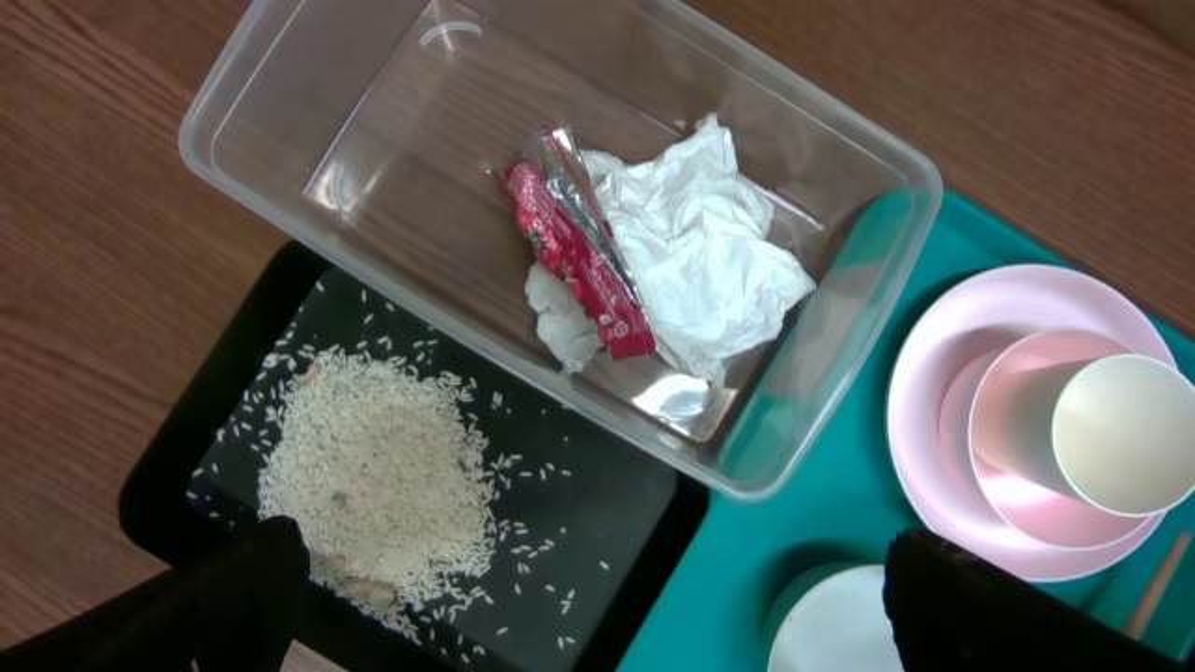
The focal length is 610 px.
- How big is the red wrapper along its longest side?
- 12.1 centimeters.
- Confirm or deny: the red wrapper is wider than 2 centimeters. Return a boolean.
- True
